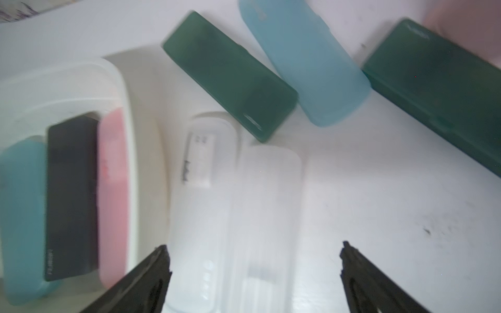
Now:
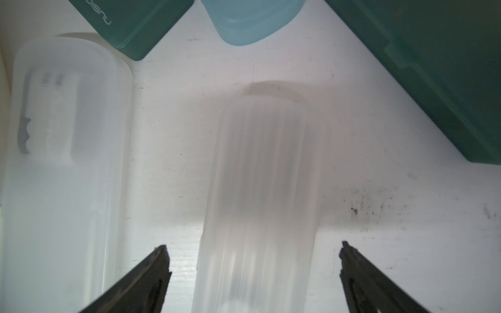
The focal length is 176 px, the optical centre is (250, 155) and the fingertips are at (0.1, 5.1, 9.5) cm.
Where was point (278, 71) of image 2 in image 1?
[353, 140]
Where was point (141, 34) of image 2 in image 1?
[271, 130]
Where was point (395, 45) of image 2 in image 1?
[435, 119]
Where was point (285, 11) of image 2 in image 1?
[357, 103]
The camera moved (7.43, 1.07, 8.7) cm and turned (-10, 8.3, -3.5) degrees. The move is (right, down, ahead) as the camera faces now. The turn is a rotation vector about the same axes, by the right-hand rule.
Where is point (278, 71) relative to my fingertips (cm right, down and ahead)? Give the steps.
In image 1: (353, 140)
Lens distortion: small
With the camera's turn undone = (353, 140) rotated by (10, -8.3, 3.5) degrees = (325, 116)
Parallax in x = 325 - 278 = 47 px
Pixels from centre = 325 - 250 = 75 px
Depth = (focal length * move right - pixels from centre * move ahead) / parallax = (176 * 7.43 - 75 * 8.7) / 47 = (1307.68 - 652.5) / 47 = 655.18 / 47 = 13.9 cm
Right of the camera: about 2.2 cm
Down from the camera: about -6.2 cm
From the fingertips = (right, down, depth) - fingertips = (2.2, -6.2, 13.9) - (0.1, 5.1, 9.5) = (2.1, -11.3, 4.4) cm
Between the fingers? no
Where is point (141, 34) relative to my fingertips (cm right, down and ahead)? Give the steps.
In image 1: (271, 130)
Lens distortion: small
With the camera's turn undone = (271, 130) rotated by (10, -8.3, 3.5) degrees = (248, 98)
Parallax in x = 248 - 141 = 107 px
Pixels from centre = 248 - 250 = -2 px
Depth = (focal length * move right - pixels from centre * move ahead) / parallax = (176 * 7.43 - (-2) * 8.7) / 107 = (1307.68 - (-17.4)) / 107 = 1325.08 / 107 = 12.4 cm
Right of the camera: about -7.7 cm
Down from the camera: about -8.0 cm
From the fingertips = (right, down, depth) - fingertips = (-7.7, -8.0, 12.4) - (0.1, 5.1, 9.5) = (-7.8, -13.1, 2.9) cm
Between the fingers? no
